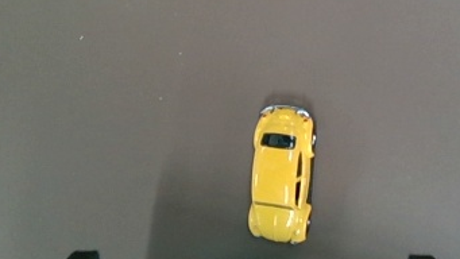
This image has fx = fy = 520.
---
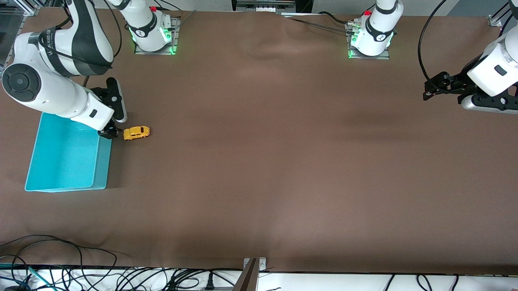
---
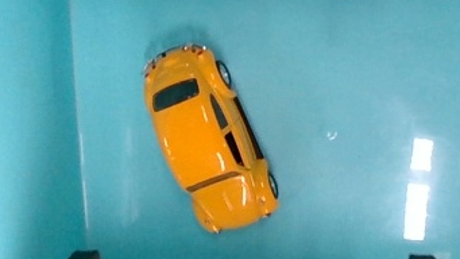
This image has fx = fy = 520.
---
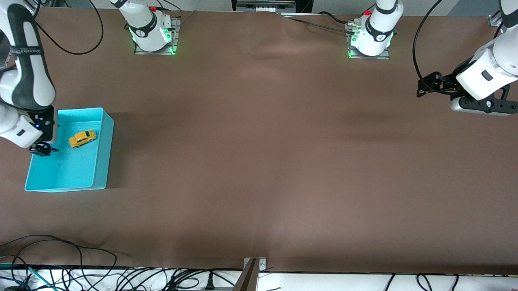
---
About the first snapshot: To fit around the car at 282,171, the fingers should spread 2 inches.
